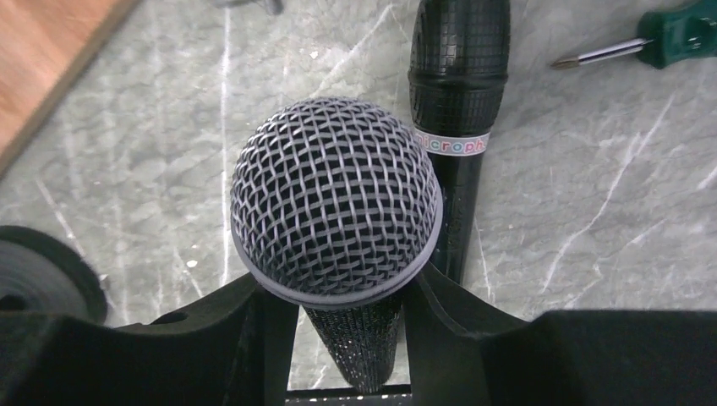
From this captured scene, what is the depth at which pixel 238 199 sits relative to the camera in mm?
91

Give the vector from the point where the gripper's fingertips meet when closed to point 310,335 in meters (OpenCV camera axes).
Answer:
(-0.036, 0.084, 0.131)

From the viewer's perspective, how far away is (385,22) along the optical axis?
0.186 metres

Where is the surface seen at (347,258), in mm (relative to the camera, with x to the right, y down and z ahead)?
(-4, 13, 85)

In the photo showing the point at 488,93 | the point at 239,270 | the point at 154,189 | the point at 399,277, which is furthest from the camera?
the point at 239,270

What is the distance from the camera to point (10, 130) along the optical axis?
221 mm

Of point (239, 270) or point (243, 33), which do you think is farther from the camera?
point (239, 270)

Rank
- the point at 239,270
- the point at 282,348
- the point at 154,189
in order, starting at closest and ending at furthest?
the point at 282,348
the point at 154,189
the point at 239,270

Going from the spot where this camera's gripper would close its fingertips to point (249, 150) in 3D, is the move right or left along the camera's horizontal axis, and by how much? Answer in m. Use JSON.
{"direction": "left", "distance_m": 0.023}

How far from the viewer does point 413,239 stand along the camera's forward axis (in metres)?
0.092

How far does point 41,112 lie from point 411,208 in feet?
0.818

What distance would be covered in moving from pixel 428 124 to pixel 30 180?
273 millimetres

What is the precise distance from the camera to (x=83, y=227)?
0.860 ft

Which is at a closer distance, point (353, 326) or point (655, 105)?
point (353, 326)

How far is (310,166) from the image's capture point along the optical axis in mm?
85

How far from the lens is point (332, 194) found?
0.084 metres

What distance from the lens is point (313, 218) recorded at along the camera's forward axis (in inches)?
3.29

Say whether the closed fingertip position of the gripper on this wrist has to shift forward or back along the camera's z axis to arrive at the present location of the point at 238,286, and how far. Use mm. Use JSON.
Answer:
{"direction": "back", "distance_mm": 54}

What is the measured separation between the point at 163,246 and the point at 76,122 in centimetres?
9.6

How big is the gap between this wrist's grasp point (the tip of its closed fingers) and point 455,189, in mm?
65

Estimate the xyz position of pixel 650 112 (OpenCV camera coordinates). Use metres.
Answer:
(0.149, -0.047, 0.190)

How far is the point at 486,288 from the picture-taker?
245 millimetres

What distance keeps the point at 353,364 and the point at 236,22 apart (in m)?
0.179

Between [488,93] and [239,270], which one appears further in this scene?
[239,270]

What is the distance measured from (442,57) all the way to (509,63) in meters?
0.056

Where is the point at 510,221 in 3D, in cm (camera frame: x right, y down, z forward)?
(8.9, 1.2, 22.4)

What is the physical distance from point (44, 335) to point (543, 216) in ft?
0.759
